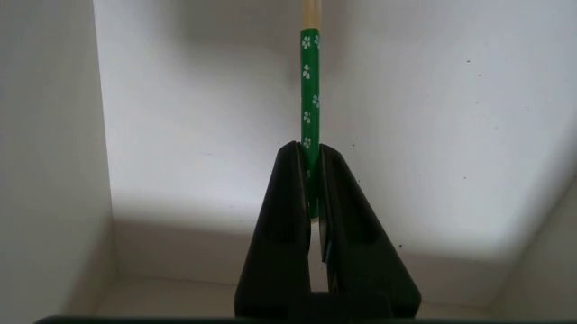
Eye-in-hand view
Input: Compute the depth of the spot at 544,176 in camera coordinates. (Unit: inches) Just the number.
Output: 8.1
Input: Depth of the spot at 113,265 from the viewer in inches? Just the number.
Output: 8.9
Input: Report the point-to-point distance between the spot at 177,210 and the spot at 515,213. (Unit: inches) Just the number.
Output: 9.8
